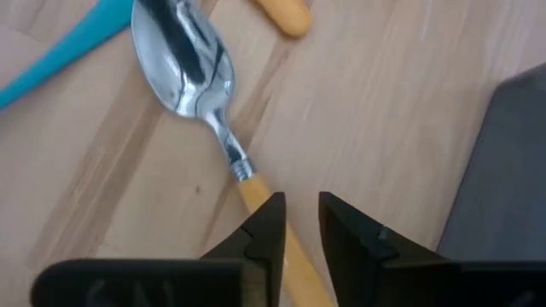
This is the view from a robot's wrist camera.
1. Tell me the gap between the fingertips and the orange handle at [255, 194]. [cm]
3.7
